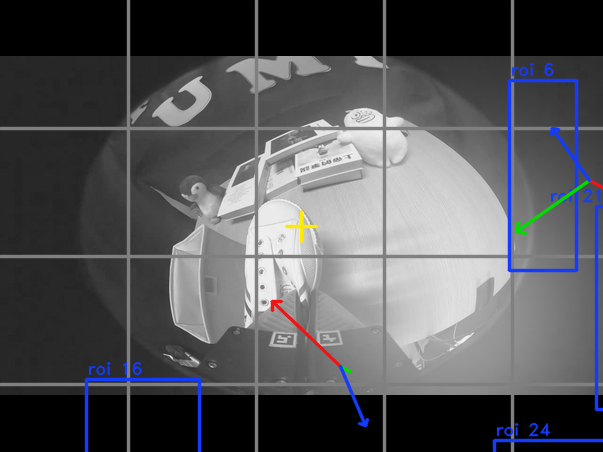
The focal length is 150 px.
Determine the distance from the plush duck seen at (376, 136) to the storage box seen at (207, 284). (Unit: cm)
50.5 centimetres
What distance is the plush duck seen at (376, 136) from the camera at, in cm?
27.0 centimetres
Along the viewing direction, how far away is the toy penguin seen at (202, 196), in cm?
45.9 centimetres
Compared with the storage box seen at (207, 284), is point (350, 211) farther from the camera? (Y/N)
Y
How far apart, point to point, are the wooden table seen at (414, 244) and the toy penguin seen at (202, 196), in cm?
65.1 centimetres
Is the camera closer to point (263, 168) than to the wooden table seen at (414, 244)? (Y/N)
N
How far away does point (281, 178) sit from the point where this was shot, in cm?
45.8 centimetres
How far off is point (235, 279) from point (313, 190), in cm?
32.8 centimetres
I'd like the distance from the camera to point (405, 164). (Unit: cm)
31.9 centimetres
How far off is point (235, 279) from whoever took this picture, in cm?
29.7 centimetres
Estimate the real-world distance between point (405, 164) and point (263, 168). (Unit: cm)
44.2 centimetres
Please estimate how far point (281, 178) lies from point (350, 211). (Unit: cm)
25.7 centimetres
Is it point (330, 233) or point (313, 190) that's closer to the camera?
Point (330, 233)
